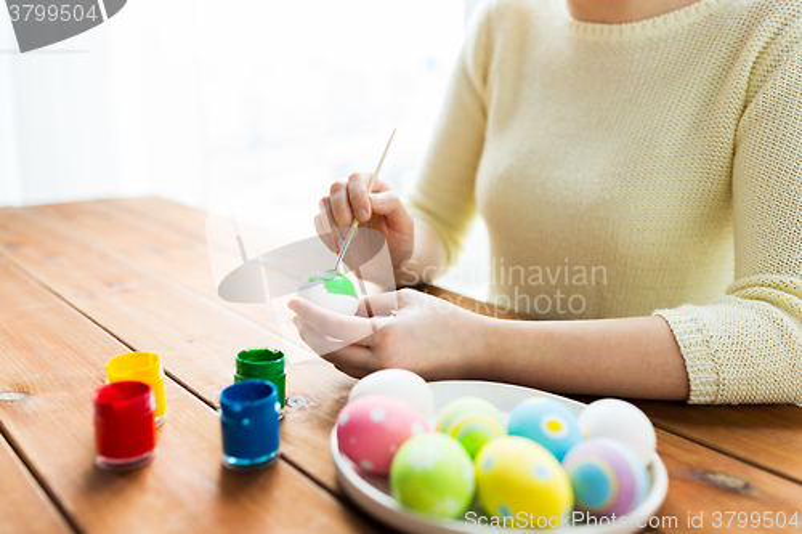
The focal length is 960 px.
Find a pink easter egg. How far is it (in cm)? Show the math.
Location: (376, 430)
Endpoints: (340, 449), (417, 411)
Size in pixels = sqrt((417 - 340)^2 + (449 - 411)^2) = 86 px
True size: about 4.8 cm
Distance from the camera = focal length * true size / size in pixels = 960 * 4.8 / 86 = 53.6 cm
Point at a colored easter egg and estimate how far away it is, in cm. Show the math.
Location: (522, 481)
Endpoints: (478, 454), (570, 512)
Size in pixels = sqrt((570 - 478)^2 + (512 - 454)^2) = 109 px
True size: about 5.6 cm
Distance from the camera = focal length * true size / size in pixels = 960 * 5.6 / 109 = 49.3 cm
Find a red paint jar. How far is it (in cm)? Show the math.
Location: (124, 425)
Endpoints: (122, 469), (127, 382)
Size in pixels = sqrt((127 - 122)^2 + (469 - 382)^2) = 87 px
True size: about 5.1 cm
Distance from the camera = focal length * true size / size in pixels = 960 * 5.1 / 87 = 56.3 cm
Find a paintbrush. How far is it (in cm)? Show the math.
Location: (355, 218)
Endpoints: (336, 270), (395, 129)
Size in pixels = sqrt((395 - 336)^2 + (270 - 129)^2) = 153 px
True size: about 12.6 cm
Distance from the camera = focal length * true size / size in pixels = 960 * 12.6 / 153 = 79.1 cm
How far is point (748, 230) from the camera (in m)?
0.737
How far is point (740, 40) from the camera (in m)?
0.808
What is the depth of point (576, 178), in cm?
89.4
